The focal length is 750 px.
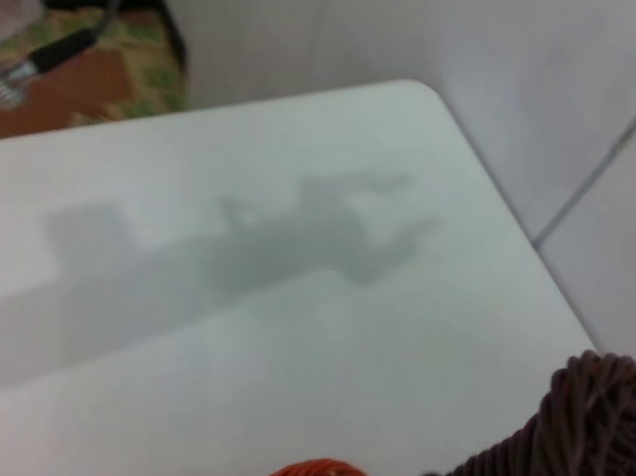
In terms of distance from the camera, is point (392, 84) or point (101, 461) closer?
point (101, 461)

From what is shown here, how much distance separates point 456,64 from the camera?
0.63 metres

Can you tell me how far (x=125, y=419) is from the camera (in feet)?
1.46

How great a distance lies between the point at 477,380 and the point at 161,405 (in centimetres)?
21.3

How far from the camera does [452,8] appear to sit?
0.61m

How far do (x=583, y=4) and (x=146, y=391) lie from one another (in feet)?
1.23

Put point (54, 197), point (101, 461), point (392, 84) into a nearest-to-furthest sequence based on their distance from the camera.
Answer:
point (101, 461)
point (54, 197)
point (392, 84)

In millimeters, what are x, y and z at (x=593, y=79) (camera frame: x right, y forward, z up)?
(185, 501, 107)

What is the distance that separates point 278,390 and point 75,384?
0.12 m

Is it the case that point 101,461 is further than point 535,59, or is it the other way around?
point 535,59

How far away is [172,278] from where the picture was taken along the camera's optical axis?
50.3 cm

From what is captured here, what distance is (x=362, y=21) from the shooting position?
742 millimetres

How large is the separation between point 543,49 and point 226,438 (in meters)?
0.34

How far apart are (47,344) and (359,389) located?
0.20 metres

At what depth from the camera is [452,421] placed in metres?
0.49

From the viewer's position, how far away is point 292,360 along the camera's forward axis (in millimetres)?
490

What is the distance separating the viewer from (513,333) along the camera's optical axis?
54.1 cm

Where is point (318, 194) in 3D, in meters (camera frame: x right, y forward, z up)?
(0.000, 0.568, 0.033)

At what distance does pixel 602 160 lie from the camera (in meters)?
0.51

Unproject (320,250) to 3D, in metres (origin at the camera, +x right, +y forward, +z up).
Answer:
(0.002, 0.541, -0.009)

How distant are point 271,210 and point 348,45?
300 millimetres

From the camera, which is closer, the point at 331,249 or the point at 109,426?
the point at 109,426

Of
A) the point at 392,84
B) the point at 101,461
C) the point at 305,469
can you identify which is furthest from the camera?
the point at 392,84
